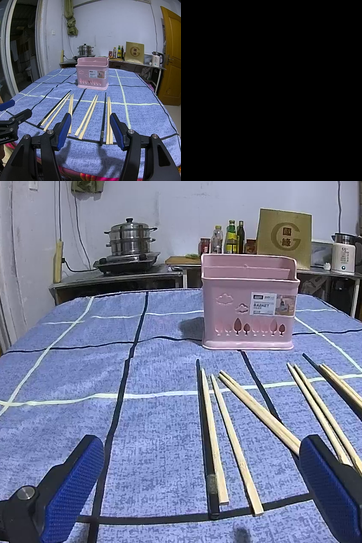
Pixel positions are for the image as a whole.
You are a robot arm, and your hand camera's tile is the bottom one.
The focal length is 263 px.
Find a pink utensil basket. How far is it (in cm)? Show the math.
Position in the image: (248, 304)
Endpoints: (202, 301), (296, 302)
Size in pixels = sqrt((296 - 202)^2 + (302 - 301)^2) = 94 px
Physical size: about 14.1 cm
Distance from the camera = focal length * physical size / size in pixels = 263 * 14.1 / 94 = 39.4 cm
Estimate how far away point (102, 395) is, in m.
0.289
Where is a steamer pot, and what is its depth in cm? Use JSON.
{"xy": [131, 238], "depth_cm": 129.4}
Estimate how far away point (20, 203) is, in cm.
82.4
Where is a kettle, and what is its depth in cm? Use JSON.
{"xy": [346, 253], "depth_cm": 120.4}
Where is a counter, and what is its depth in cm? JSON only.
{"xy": [120, 276], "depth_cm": 122.4}
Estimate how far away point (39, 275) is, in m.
1.097
